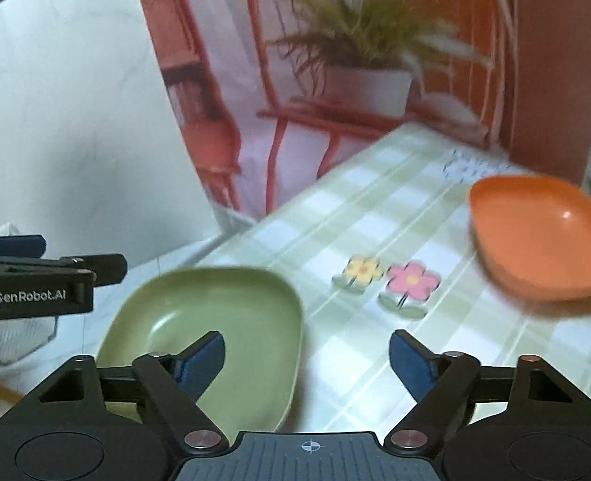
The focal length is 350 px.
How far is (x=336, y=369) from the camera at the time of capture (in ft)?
0.718

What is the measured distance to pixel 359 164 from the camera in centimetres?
40.6

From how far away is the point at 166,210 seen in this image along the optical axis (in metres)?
1.044

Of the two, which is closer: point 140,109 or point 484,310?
point 484,310

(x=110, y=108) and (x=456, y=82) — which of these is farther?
(x=110, y=108)

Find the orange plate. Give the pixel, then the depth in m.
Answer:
[544,240], 0.263 m

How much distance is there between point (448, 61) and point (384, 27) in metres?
0.096

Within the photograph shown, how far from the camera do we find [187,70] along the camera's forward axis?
668 mm

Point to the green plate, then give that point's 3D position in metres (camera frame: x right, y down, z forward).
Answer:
(228, 306), at (-0.047, 0.046, 0.239)

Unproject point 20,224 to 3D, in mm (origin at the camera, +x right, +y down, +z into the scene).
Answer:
(-868, -59, 862)

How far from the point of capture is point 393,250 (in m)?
0.291

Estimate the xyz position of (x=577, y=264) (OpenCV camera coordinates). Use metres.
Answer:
(0.243, 0.018, 0.233)

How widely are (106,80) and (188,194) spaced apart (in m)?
0.423

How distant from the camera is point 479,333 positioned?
21.6 centimetres

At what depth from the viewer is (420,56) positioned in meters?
0.400

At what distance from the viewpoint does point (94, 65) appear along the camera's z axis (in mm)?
738

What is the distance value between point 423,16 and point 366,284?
339 mm

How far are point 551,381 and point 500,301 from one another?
0.189 meters

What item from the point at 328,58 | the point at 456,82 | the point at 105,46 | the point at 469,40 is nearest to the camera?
the point at 469,40
